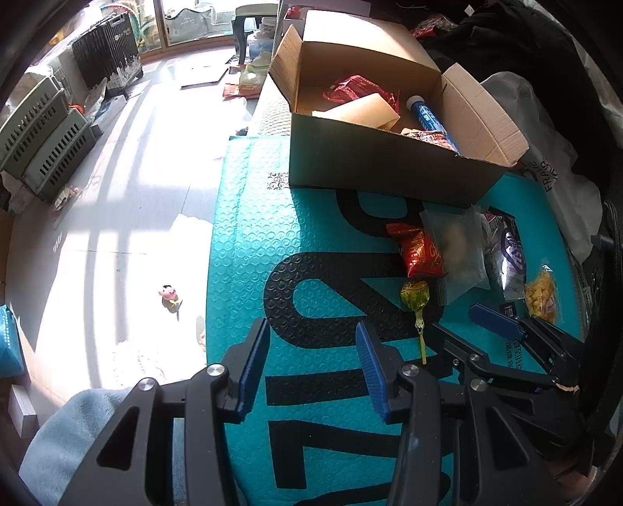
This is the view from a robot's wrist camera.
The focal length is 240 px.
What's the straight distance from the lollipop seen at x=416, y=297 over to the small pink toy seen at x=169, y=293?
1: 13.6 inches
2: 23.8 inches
2

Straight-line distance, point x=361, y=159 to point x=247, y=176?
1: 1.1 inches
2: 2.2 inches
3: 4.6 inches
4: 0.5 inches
3

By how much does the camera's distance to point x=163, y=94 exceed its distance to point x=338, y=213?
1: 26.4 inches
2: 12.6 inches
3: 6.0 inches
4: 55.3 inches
1

